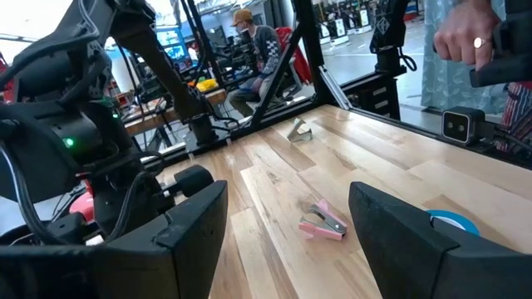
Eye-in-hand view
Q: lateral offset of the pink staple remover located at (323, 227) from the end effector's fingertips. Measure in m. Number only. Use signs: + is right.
0.057

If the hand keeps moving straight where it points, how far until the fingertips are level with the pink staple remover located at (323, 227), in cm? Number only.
17.7

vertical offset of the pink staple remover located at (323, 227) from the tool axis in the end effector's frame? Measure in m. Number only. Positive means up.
-0.140

